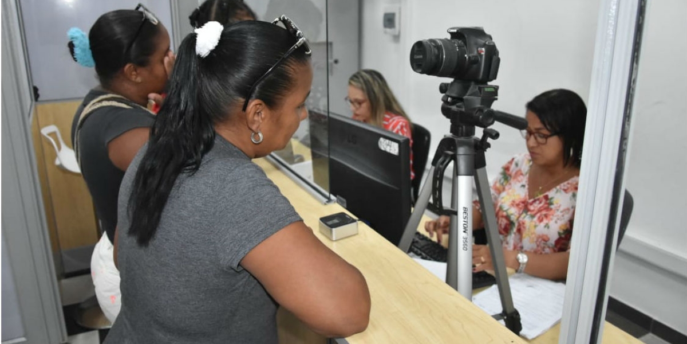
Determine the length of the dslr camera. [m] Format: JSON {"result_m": 0.17}
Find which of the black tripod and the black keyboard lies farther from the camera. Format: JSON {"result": "black keyboard"}
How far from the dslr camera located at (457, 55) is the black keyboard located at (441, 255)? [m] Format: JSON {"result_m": 0.54}
